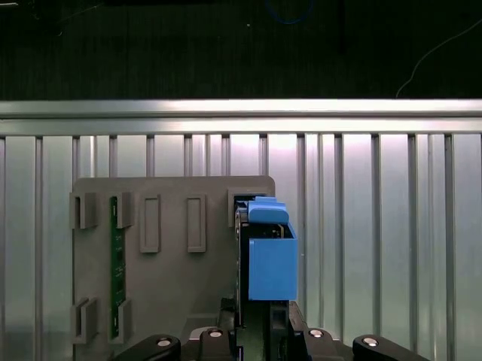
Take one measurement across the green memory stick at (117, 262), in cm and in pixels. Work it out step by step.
True span: about 13.2 cm
Edges: (117, 198), (117, 335)
Apparent span = 335 - 198 = 137 px
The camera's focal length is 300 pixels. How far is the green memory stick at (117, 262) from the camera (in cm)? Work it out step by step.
Distance = focal length * true span / apparent span = 300 * 13.2 / 137 = 28.9 cm
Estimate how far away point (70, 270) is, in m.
0.310
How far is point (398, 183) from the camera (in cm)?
31.7
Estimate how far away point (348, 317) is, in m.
0.314
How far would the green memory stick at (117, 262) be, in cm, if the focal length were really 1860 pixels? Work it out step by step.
Distance = focal length * true span / apparent span = 1860 * 13.2 / 137 = 179.2 cm
